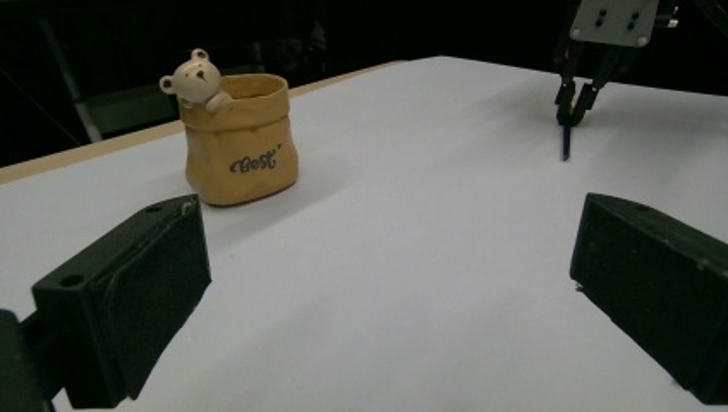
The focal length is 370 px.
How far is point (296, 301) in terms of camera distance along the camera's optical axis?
196mm

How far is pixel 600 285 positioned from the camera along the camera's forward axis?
0.085m

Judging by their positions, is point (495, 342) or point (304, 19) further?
point (304, 19)

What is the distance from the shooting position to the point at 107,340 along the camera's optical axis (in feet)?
0.198

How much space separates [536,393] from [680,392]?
0.059 metres

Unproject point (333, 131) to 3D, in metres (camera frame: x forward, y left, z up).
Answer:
(0.392, 0.032, 0.079)

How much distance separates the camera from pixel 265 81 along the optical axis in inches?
11.44

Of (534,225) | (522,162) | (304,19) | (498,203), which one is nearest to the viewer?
(534,225)

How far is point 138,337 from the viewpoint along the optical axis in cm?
6.8

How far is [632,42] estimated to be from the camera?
0.320 m

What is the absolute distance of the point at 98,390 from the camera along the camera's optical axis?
0.201ft

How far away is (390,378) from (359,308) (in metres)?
0.042

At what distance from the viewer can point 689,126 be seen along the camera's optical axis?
385mm

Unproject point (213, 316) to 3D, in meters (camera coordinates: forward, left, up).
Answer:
(0.188, 0.076, -0.056)

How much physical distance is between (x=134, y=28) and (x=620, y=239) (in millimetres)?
1884

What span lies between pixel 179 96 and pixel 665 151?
0.405m

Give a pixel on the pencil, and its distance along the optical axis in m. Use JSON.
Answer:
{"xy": [565, 143], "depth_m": 0.348}

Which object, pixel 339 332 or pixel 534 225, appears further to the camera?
pixel 534 225
